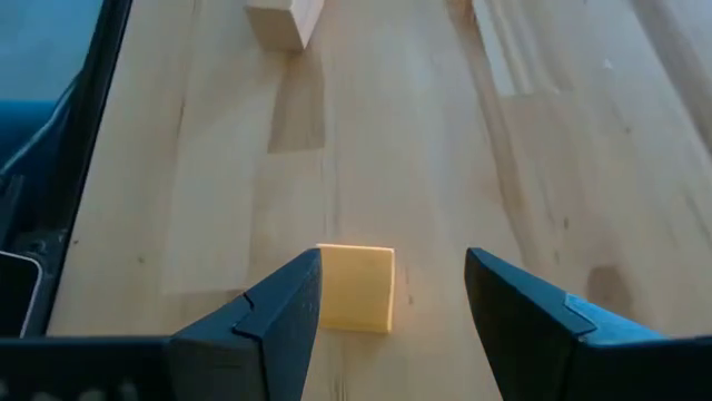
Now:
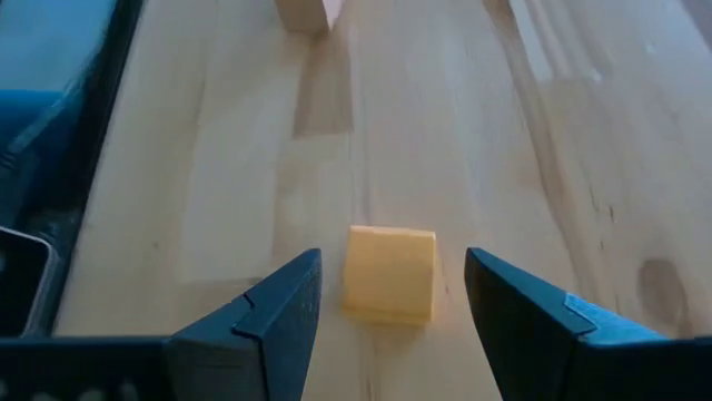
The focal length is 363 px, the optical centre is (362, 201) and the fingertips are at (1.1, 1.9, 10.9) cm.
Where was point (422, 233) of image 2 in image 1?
[382, 249]
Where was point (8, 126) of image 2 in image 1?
[7, 145]
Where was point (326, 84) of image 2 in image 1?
[301, 100]
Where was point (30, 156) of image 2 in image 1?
[18, 178]
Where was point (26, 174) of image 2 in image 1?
[12, 196]
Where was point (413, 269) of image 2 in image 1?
[375, 282]
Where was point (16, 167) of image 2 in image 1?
[2, 188]
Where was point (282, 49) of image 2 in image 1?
[257, 67]
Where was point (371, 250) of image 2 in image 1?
[337, 264]
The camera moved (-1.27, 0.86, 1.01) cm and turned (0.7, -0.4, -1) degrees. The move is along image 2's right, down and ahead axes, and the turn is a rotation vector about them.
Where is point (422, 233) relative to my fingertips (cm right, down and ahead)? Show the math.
Same point in image 1: (382, 249)
Lens distortion: small
Without the rotation = (382, 249) rotated by (-0.7, 0.4, 1) degrees = (384, 254)
Parallax in x = 384 − 422 = -38 px
Pixels from centre = 384 − 362 = 22 px
Depth = (focal length × move right − pixels from centre × move ahead) / parallax = (363 × (-1.27) − 22 × 1.01) / (-38) = (-461.01 − 22.22) / (-38) = -483.23 / (-38) = 12.7 cm
Right of the camera = (x − centre x) × depth / focal length = (422 − 362) × 12.7 / 363 = 2.1 cm
Down from the camera = (y − centre y) × depth / focal length = (233 − 201) × 12.7 / 363 = 1.1 cm
Offset = (right, down, depth) − fingertips = (2.1, 1.1, 12.7) − (1.1, 1.9, 10.9) = (1.0, -0.8, 1.8) cm
Would the fingertips close on that exact spot? no
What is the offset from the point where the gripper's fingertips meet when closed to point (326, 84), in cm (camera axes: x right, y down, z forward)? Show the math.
Same point in image 1: (301, 100)
Lens distortion: small
Without the rotation = (301, 100) rotated by (-0.7, 0.4, 1) degrees = (306, 104)
Parallax in x = 306 − 326 = -20 px
Pixels from centre = 306 − 362 = -56 px
Depth = (focal length × move right − pixels from centre × move ahead) / parallax = (363 × (-1.27) − (-56) × 1.01) / (-20) = (-461.01 − (-56.56)) / (-20) = -404.45 / (-20) = 20.2 cm
Right of the camera = (x − centre x) × depth / focal length = (326 − 362) × 20.2 / 363 = -2.0 cm
Down from the camera = (y − centre y) × depth / focal length = (84 − 201) × 20.2 / 363 = -6.5 cm
Offset = (right, down, depth) − fingertips = (-2.0, -6.5, 20.2) − (1.1, 1.9, 10.9) = (-3.1, -8.4, 9.3) cm
Would the fingertips close on that exact spot? no
